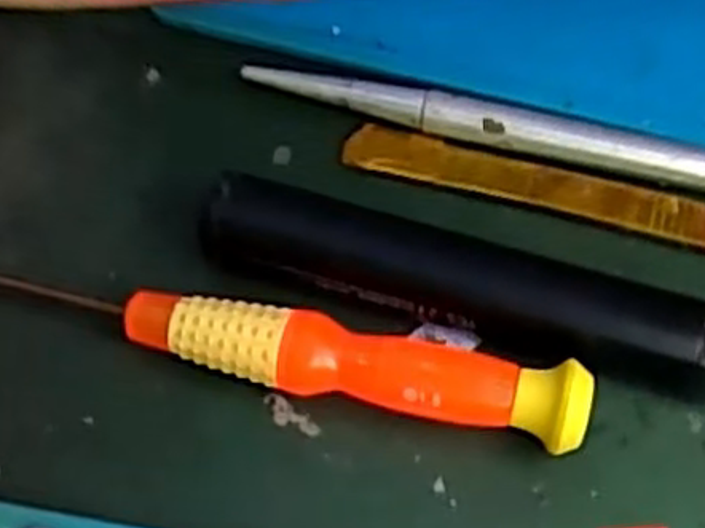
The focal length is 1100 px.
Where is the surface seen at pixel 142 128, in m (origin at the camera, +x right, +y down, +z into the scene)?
(-0.044, -0.028, 0.239)

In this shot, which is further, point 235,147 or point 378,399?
point 235,147

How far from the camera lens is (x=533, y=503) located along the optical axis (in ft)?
0.619

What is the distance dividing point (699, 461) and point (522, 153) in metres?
0.073

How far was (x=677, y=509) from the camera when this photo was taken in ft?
0.614

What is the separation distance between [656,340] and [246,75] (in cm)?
10.5

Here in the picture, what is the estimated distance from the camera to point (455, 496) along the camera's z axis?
0.626ft

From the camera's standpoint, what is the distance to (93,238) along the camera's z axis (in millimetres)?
219

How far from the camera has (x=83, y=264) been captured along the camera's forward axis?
0.706 feet

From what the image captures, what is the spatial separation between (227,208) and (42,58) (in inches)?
2.68

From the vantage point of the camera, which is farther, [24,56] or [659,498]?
[24,56]

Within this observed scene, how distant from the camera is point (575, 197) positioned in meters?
0.221

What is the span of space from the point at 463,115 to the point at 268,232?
0.160 feet

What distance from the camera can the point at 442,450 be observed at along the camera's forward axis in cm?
19.5

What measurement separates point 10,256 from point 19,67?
0.049 meters

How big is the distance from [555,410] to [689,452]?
3.0 centimetres

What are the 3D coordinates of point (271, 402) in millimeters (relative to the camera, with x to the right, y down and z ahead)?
(-15, 26, 200)

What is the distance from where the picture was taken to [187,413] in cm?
20.0

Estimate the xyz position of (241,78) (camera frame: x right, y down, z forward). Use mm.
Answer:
(-23, -39, 241)

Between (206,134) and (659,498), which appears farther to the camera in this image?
(206,134)

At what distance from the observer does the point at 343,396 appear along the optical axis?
0.197 metres
